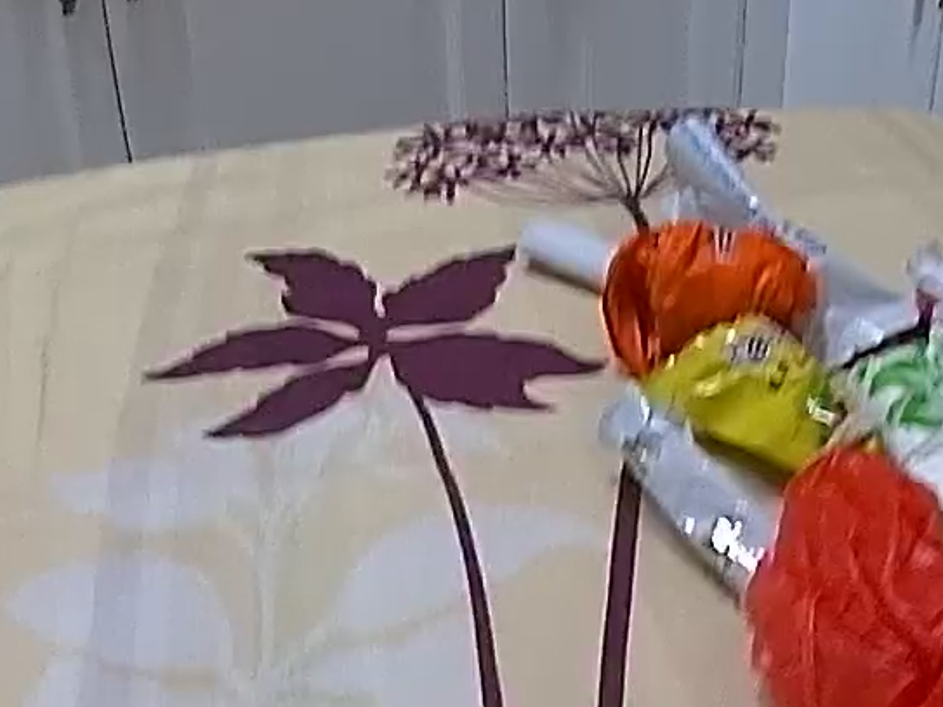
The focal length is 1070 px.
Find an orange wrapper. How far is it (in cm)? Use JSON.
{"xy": [676, 282], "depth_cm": 28.7}
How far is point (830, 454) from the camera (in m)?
0.217
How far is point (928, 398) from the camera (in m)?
0.259
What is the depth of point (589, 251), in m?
0.346
